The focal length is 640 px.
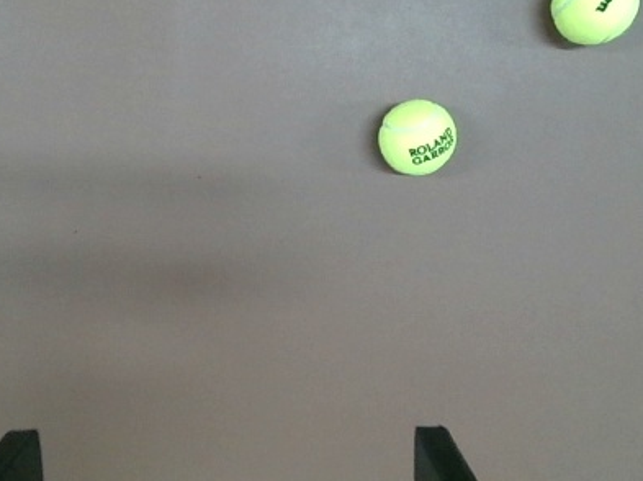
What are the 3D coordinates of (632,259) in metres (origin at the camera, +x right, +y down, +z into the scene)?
(0.308, 0.018, 0.655)

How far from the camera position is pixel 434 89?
606 mm

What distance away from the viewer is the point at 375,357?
667mm

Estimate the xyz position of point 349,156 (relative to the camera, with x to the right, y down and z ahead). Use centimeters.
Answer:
(2.6, -8.2, 61.6)

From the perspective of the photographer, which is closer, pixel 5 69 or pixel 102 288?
pixel 5 69

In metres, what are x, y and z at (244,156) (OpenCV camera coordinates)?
(-0.075, -0.082, 0.610)

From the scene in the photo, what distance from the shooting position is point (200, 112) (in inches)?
23.53

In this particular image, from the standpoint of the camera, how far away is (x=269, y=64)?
23.27 inches

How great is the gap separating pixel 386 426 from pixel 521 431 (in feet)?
0.46

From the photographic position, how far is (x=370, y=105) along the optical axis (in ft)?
1.99

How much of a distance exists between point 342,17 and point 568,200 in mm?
283

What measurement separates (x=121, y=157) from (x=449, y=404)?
421 millimetres

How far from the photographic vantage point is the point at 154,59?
1.914ft

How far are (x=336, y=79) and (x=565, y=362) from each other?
373 millimetres

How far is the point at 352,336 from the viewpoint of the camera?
0.66 meters

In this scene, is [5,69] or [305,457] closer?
[5,69]

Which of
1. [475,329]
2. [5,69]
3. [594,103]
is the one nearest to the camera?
[5,69]

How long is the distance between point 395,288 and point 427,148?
0.16 meters

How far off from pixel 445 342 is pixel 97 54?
449 mm

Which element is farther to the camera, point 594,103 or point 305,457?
point 305,457

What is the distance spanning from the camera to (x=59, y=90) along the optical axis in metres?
0.58

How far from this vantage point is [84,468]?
68.1 cm

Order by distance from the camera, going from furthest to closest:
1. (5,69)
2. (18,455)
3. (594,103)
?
(594,103), (5,69), (18,455)
